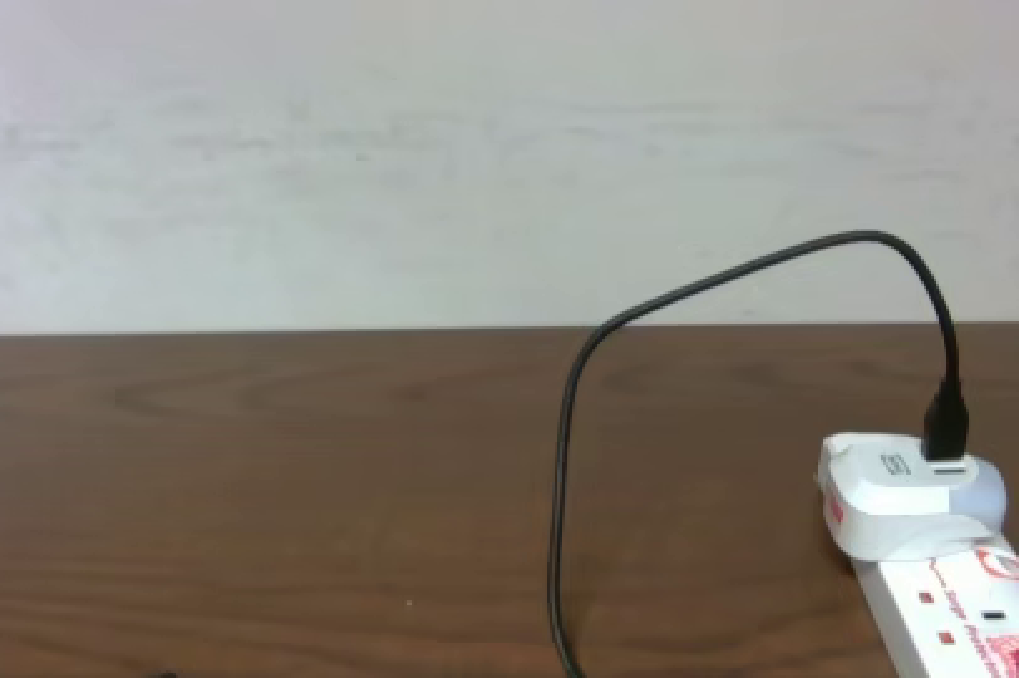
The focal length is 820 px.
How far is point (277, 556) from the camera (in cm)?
38.9
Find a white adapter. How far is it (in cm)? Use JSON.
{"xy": [912, 511], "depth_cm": 32.7}
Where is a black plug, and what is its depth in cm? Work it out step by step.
Position in the image: (944, 425)
Edge pixels: (944, 380), (944, 460)
Span in the image = 460 − 380 = 80 px
Actual span ≈ 3.4 cm
Depth = focal length × actual span ÷ span in the image = 820 × 3.4 ÷ 80 = 34.9 cm
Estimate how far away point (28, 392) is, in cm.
55.6
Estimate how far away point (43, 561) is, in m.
0.393
